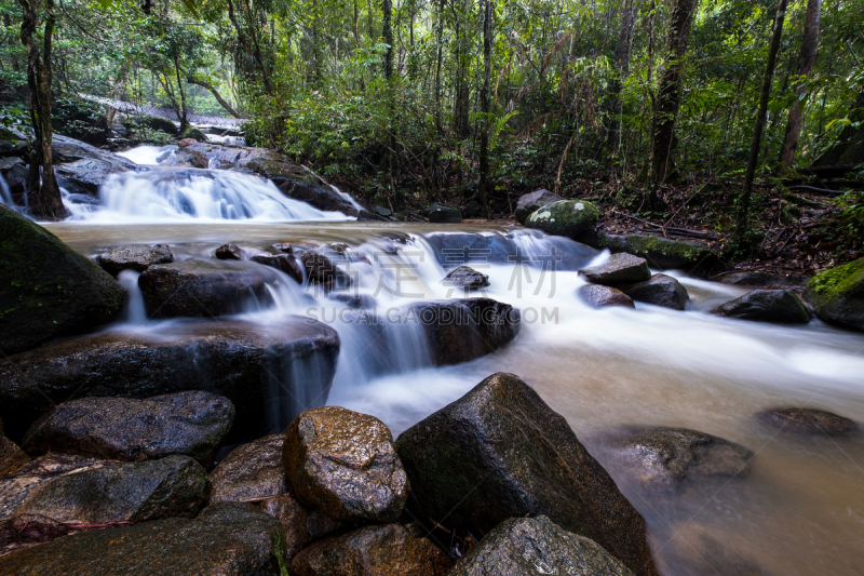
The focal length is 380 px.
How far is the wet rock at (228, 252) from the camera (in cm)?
421.1
